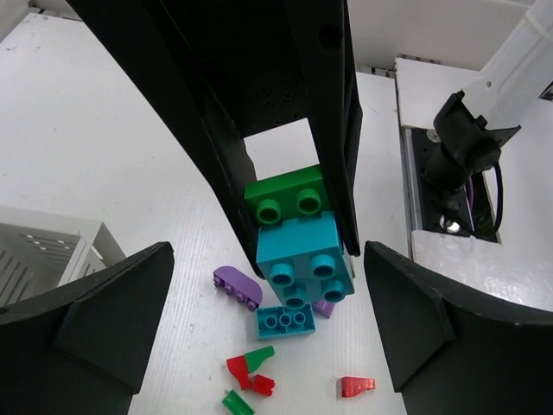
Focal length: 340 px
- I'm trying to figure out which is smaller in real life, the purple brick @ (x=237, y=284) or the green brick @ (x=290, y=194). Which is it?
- the green brick
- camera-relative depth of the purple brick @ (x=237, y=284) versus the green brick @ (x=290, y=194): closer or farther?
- farther
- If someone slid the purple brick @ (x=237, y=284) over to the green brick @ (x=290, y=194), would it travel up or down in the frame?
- up
